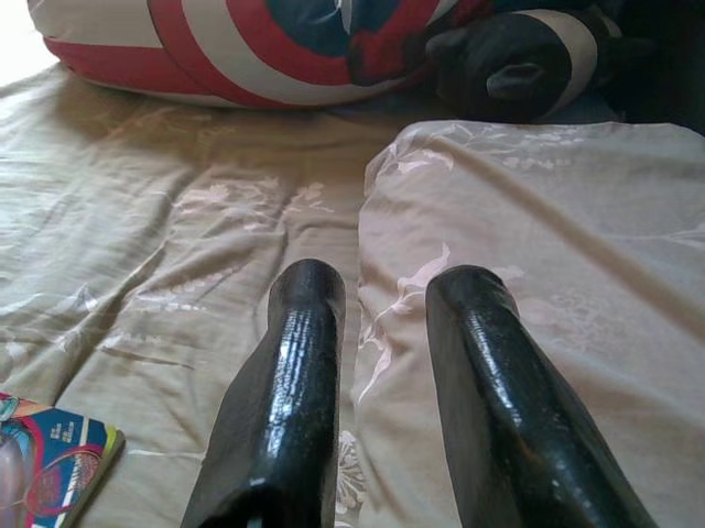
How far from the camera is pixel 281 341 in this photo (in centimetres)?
7.0

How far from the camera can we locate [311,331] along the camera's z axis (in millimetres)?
72

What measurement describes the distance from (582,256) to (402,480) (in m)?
0.217

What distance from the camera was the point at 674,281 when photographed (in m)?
0.316

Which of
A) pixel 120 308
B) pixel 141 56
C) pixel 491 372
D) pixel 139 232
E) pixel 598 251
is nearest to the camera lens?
pixel 491 372

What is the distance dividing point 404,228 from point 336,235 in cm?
16.0

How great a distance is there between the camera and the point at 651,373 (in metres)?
0.261

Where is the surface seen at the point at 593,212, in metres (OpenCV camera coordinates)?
(0.202, -0.043, 0.371)

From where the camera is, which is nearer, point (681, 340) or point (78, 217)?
point (681, 340)

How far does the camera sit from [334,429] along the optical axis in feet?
0.202

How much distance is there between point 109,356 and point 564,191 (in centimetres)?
43.3

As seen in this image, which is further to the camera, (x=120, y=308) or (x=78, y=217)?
(x=78, y=217)

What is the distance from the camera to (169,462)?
332mm

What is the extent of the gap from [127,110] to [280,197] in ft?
1.061

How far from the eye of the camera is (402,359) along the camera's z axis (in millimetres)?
275

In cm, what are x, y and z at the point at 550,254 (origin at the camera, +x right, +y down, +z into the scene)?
(15.0, -0.7, 33.6)

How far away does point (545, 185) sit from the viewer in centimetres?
39.8

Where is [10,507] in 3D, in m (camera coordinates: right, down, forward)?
(-0.234, 0.167, 0.302)

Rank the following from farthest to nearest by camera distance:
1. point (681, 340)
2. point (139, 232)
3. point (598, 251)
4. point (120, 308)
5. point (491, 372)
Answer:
1. point (139, 232)
2. point (120, 308)
3. point (598, 251)
4. point (681, 340)
5. point (491, 372)

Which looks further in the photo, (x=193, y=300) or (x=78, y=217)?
(x=78, y=217)

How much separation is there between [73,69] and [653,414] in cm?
83.6

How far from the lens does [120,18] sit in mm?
588

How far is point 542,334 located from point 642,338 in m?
0.065
